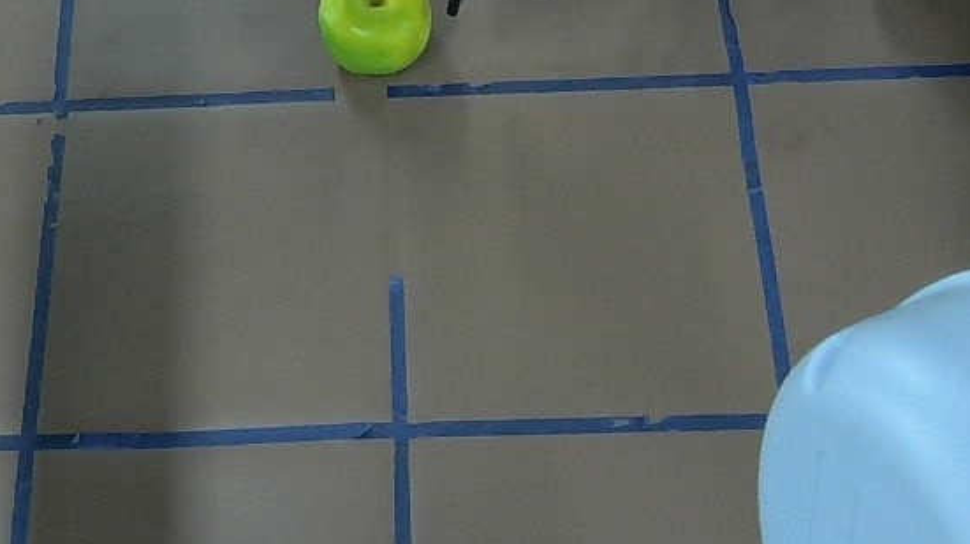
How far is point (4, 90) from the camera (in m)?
0.904
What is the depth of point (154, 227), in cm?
85.3
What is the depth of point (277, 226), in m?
0.845
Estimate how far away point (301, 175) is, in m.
0.863
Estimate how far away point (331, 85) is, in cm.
89.4
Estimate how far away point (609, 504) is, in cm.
76.1
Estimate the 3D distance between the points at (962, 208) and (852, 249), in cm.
8.1
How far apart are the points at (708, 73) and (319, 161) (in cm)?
28.4
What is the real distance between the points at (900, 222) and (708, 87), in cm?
15.5
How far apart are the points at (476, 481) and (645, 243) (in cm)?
19.5
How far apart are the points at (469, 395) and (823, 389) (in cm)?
55.0
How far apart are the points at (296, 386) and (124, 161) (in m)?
0.205
